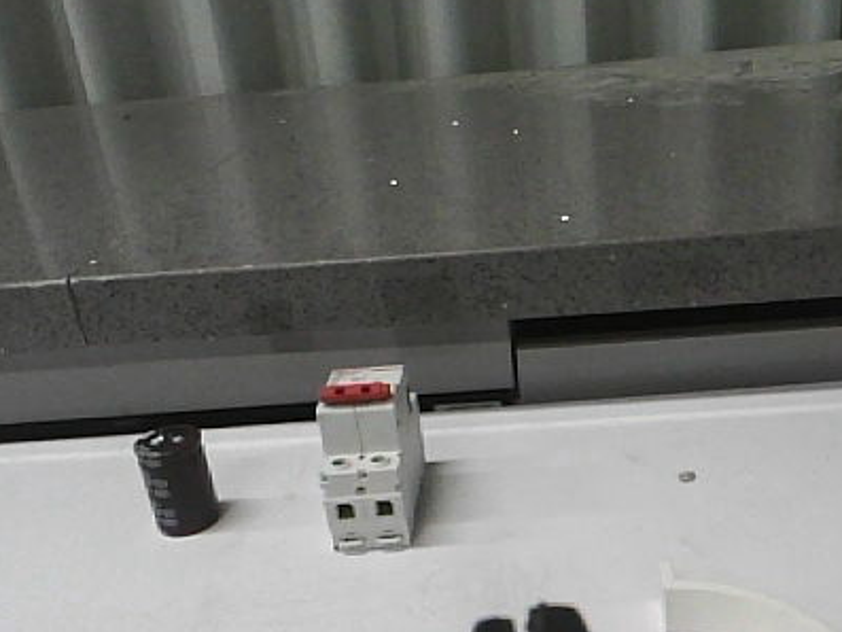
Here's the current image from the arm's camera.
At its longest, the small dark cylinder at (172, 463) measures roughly 0.05 metres.
